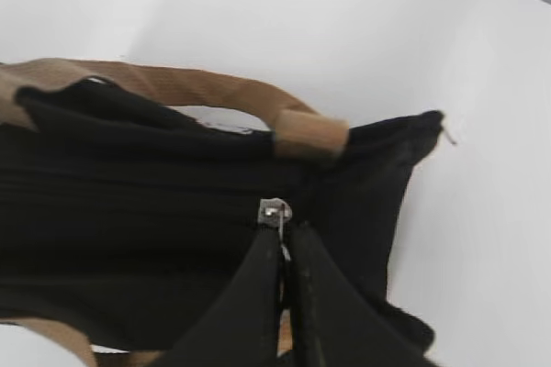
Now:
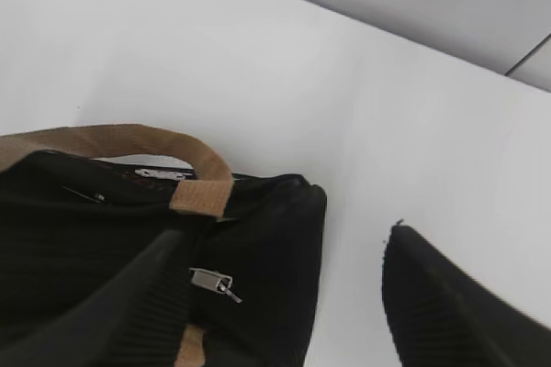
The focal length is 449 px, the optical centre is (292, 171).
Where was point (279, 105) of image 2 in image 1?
[342, 61]
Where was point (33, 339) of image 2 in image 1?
on the gripper
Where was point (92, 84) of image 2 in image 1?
[128, 36]
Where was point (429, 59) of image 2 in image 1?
[526, 7]
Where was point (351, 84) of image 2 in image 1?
[429, 38]
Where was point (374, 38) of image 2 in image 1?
out of view
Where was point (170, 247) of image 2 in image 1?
on the gripper
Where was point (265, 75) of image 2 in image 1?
[327, 26]
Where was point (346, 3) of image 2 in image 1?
out of view
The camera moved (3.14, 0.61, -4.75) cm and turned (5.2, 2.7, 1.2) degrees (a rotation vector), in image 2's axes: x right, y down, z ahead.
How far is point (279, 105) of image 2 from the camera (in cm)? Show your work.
In image 1: (342, 61)
Lens distortion: small
Corrected for the turn = (342, 61) rotated by (-5.2, -2.7, -1.2) degrees = (318, 103)
Shift in x = 318 − 279 = 39 px
Pixels from centre = 318 − 292 = 26 px
Depth = (focal length × move right − pixels from centre × move ahead) ÷ shift = (449 × 3.14 − 26 × (-4.75)) ÷ 39 = (1409.86 − (-123.5)) ÷ 39 = 1533.36 ÷ 39 = 39.3 cm
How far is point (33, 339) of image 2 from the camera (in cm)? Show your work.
In image 1: it moves with the camera, so can't triangulate
Depth ≈ 7.2 cm
